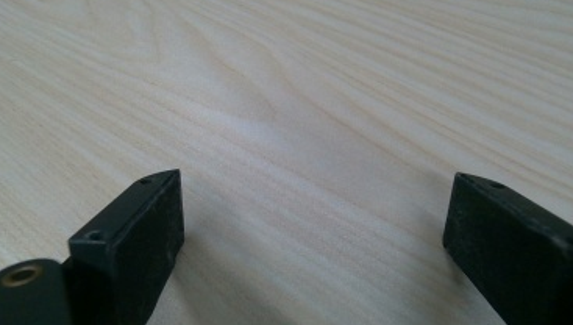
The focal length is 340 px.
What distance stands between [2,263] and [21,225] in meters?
0.01

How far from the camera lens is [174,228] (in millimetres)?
83

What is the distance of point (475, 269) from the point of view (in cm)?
7.8

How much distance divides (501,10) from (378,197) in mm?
116

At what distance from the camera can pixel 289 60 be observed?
0.14 m

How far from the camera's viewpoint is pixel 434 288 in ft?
0.32

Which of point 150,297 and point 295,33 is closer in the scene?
point 150,297

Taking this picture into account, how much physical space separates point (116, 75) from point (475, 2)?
0.16 meters

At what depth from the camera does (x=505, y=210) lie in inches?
2.72

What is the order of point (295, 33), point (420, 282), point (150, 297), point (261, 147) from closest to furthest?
point (150, 297)
point (420, 282)
point (261, 147)
point (295, 33)

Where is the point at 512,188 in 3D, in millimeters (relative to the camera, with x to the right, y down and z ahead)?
(75, 9, 113)

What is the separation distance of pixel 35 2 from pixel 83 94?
0.219ft

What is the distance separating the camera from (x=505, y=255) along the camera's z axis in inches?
2.73

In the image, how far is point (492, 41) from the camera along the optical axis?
14.6cm

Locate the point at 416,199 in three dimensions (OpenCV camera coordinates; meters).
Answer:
(0.042, 0.012, 0.110)

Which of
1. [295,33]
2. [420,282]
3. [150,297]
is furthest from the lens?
[295,33]

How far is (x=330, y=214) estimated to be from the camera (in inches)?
4.23

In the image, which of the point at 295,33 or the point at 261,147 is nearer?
the point at 261,147

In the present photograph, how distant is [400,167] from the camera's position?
11.6cm

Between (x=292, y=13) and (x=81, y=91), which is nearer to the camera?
(x=81, y=91)

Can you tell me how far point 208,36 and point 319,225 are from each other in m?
0.10

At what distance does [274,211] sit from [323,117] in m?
0.04

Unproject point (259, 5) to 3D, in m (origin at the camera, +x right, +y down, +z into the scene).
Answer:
(-0.012, -0.072, 0.156)
